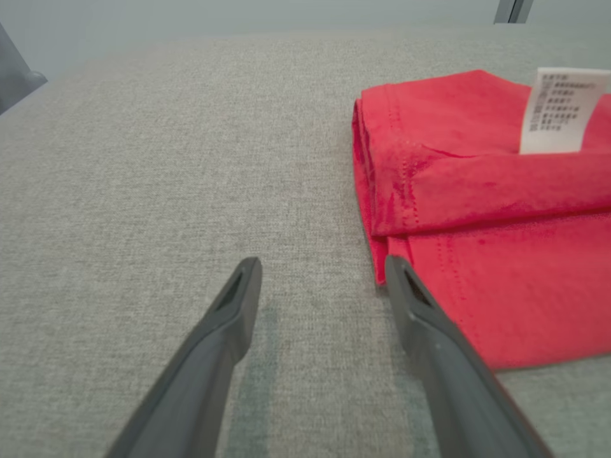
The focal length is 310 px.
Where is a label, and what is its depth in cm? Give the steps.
Pixel: (562, 111)
Opposite edges: (553, 153), (574, 68)
Size in the image = √((574 − 553)² + (153 − 68)²) = 88 px
Physical size ≈ 3.4 cm
Distance = focal length × physical size ÷ size in the image = 310 × 3.4 ÷ 88 = 12.0 cm
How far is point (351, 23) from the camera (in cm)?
57.8
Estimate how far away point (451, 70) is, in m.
0.22
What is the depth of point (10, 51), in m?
0.61
